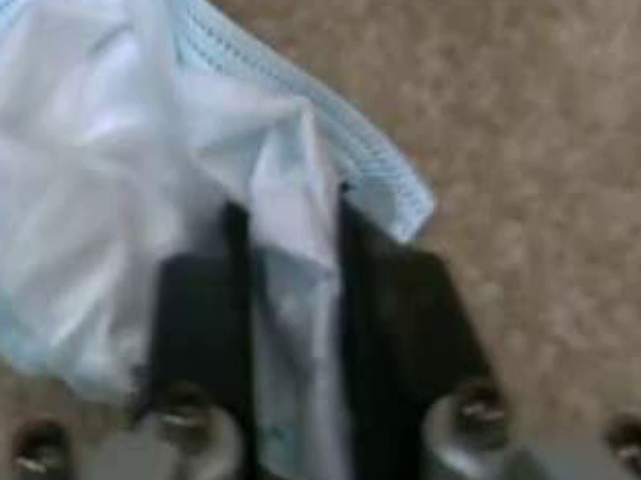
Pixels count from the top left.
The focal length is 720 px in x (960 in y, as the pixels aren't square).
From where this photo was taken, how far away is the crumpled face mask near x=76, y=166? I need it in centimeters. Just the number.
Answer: 12.0
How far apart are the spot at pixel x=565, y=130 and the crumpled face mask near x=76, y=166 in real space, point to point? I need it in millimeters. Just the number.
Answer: 88
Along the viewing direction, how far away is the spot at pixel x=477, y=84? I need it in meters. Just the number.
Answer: 0.141
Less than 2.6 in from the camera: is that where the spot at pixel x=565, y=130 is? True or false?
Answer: false
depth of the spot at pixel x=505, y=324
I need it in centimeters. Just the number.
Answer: 12.6
